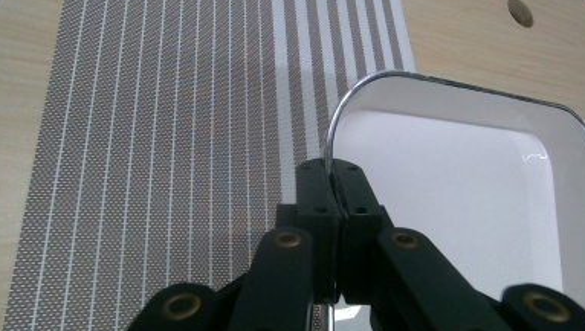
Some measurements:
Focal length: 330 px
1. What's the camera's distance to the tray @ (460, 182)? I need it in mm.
About 185 millimeters
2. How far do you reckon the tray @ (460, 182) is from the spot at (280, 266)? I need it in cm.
About 15.6 centimeters
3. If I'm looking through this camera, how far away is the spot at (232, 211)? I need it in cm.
About 22.7 centimeters
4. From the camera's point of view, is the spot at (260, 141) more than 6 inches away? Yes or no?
Yes
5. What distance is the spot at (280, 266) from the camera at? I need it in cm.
About 6.4 centimeters
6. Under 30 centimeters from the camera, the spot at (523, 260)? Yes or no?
Yes
